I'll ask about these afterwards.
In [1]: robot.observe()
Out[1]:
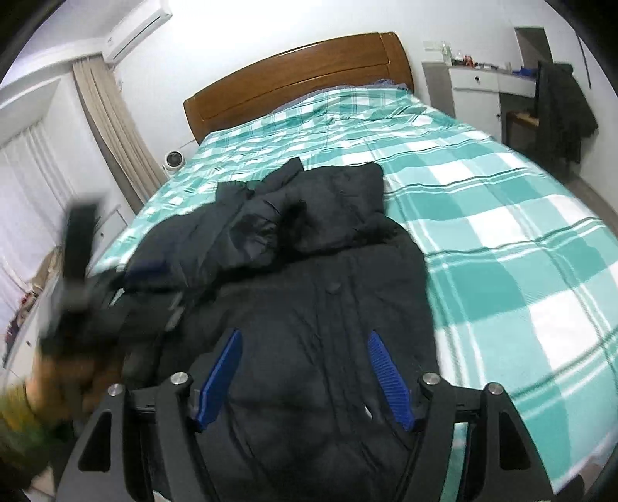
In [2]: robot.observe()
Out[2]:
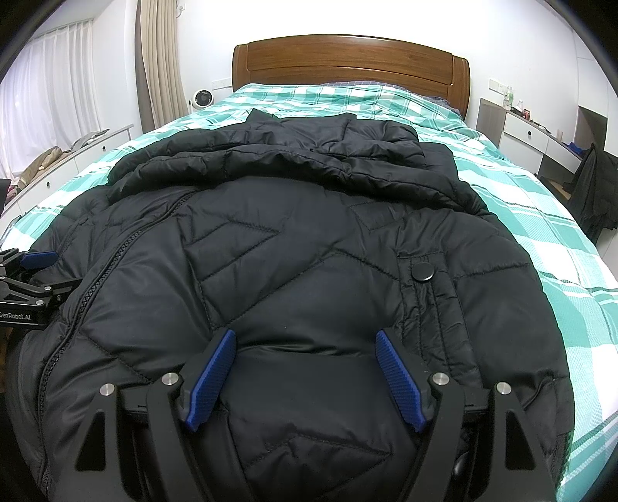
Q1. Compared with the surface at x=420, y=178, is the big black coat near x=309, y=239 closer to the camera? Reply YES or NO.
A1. YES.

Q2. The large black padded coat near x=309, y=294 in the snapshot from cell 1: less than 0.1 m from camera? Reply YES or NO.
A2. NO.

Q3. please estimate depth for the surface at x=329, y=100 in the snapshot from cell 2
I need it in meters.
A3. 1.120 m.

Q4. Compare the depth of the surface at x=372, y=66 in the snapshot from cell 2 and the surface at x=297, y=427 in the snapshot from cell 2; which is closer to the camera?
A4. The surface at x=297, y=427 in the snapshot from cell 2.

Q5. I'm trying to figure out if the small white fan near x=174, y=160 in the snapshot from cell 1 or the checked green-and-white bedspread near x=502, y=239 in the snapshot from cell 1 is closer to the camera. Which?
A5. The checked green-and-white bedspread.

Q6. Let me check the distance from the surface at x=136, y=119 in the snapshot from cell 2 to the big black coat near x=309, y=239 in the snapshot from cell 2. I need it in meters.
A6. 2.372 m.

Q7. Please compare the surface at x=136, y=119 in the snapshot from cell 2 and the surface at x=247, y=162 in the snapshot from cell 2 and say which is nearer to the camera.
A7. The surface at x=247, y=162 in the snapshot from cell 2.

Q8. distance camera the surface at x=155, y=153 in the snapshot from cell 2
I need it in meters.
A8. 0.229 m.

